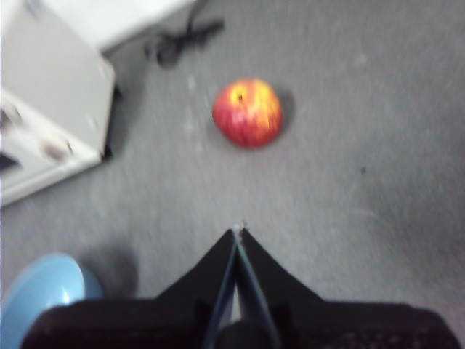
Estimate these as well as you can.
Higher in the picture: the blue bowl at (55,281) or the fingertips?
In the picture, the fingertips appear higher than the blue bowl at (55,281).
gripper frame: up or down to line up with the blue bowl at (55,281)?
Go down.
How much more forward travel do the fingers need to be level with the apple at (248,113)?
23.5 cm ahead.
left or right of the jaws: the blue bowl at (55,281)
I'd say left.
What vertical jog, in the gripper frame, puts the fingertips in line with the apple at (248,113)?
Jog 0.6 cm up.
